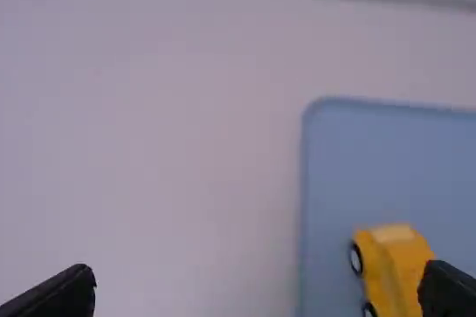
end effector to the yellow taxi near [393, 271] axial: 12.0 centimetres
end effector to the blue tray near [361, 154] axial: 24.6 centimetres
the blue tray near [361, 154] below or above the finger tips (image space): above
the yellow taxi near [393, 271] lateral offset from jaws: 9.9 centimetres right
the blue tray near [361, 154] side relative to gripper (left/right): right
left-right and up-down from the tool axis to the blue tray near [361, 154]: 10.4 centimetres right; 7.7 centimetres down
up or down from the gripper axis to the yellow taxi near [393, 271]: down
